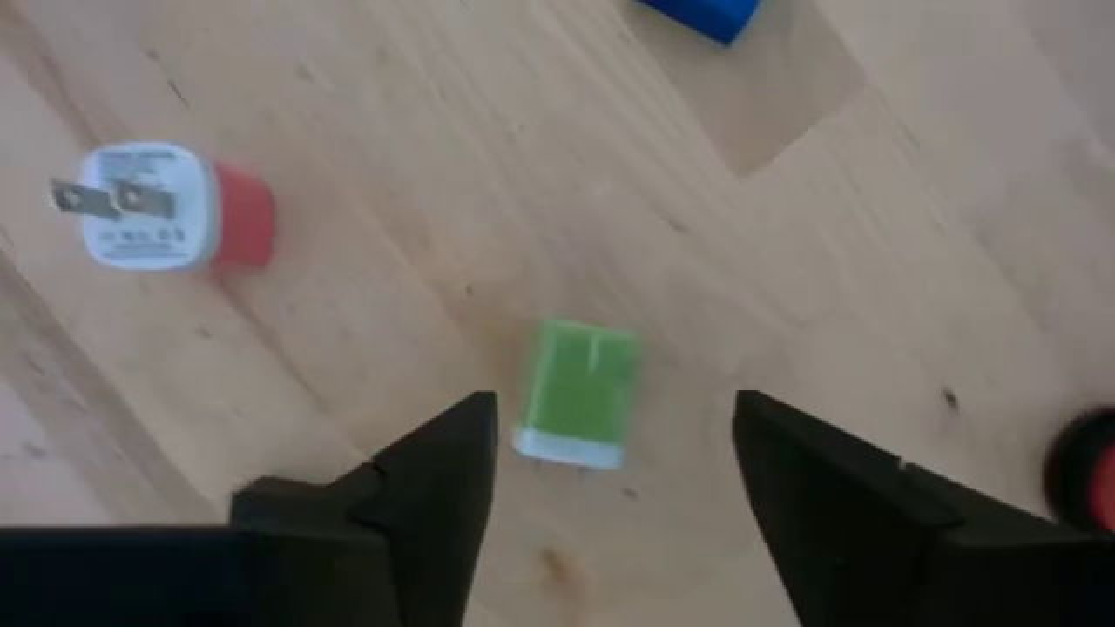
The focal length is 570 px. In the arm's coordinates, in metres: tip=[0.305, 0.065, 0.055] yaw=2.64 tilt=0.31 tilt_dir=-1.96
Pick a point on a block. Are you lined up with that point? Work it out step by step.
Block: at (570, 432)
Spot straight below the gripper: (606, 379)
Error right in the image ≈ -0.008 m
Error up in the image ≈ -0.014 m
Image right, in the arm's axes = (cos(yaw), sin(yaw)) = (cos(2.64), sin(2.64)) = (-0.877, 0.481)
Image up, in the arm's axes = (-sin(yaw), cos(yaw)) = (-0.481, -0.877)
Move = error right × image right + error up × image up = -0.008 × (-0.877, 0.481) + (-0.014) × (-0.481, -0.877) = (0.014, 0.008) m
Target = tip + move = (0.305, 0.065) + (0.014, 0.008) = (0.319, 0.073) m
Length of the move = √(0.014² + 0.008²) = 0.016 m
Lined up (within 0.02 m)? 0.016 < 0.02, so yes
